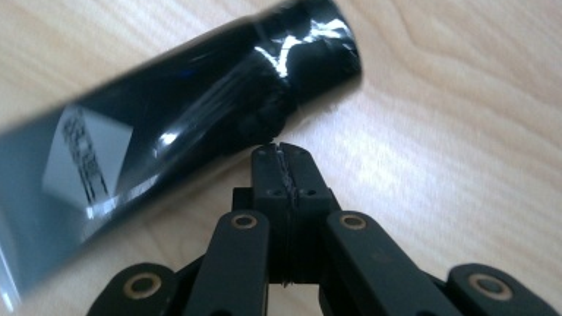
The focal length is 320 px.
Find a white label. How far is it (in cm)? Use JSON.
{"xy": [91, 138], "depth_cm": 9.7}
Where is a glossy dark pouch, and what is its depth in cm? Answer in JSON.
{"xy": [56, 176], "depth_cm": 9.5}
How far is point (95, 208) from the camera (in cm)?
9.8
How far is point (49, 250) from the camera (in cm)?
9.7
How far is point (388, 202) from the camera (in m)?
0.126
